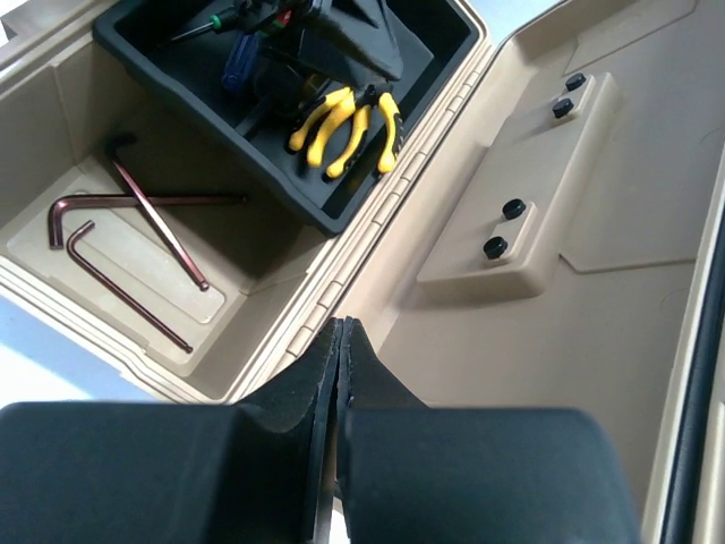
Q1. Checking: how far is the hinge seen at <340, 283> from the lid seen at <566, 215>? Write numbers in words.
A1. one hundred fifty millimetres

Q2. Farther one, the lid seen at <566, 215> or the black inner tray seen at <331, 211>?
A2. the black inner tray

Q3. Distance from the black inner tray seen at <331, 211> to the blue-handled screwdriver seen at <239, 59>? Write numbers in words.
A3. one hundred forty-four millimetres

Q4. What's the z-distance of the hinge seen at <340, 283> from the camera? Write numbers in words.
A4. three hundred twelve millimetres

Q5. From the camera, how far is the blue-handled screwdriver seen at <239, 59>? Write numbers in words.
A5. three hundred fifty-three millimetres

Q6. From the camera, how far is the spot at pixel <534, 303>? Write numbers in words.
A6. two hundred twenty-one millimetres

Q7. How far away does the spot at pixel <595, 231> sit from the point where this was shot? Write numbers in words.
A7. two hundred twenty-two millimetres

